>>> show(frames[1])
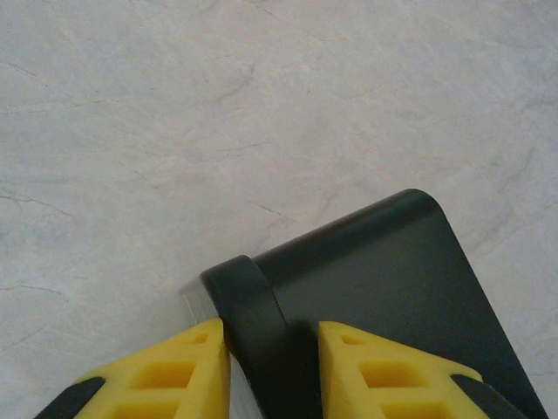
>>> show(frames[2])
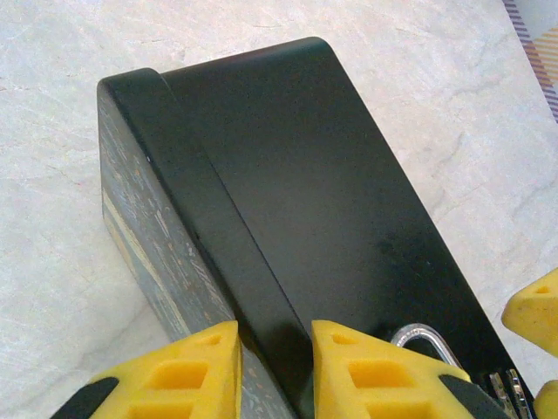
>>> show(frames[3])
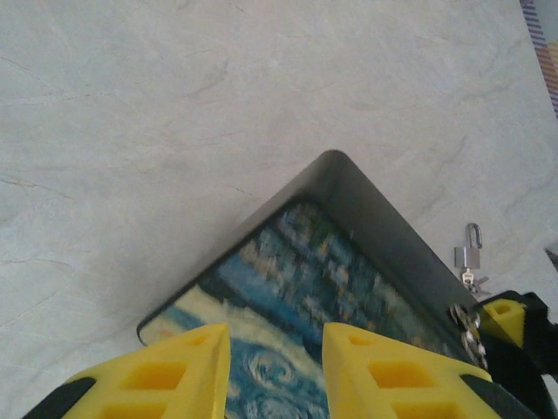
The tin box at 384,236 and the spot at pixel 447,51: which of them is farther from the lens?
The spot at pixel 447,51.
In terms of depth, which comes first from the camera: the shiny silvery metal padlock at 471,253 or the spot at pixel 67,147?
The spot at pixel 67,147.
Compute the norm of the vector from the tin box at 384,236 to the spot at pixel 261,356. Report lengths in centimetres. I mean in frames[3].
About 10.3 centimeters.
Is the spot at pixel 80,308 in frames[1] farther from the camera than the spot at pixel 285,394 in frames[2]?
Yes.
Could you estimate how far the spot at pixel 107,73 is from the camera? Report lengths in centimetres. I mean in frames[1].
About 27.8 centimeters.
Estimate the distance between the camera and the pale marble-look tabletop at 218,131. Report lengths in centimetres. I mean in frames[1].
About 29.4 centimeters.
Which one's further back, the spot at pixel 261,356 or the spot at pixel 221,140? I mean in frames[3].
The spot at pixel 221,140.
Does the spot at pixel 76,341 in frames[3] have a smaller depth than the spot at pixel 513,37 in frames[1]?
Yes.
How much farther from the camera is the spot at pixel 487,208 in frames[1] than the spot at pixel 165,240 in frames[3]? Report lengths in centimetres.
5.8 centimeters.
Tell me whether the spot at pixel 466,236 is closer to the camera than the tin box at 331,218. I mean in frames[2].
No.
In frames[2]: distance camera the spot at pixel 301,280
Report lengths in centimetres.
About 10.0 centimeters.
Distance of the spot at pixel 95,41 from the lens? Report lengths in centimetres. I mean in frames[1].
About 28.1 centimeters.
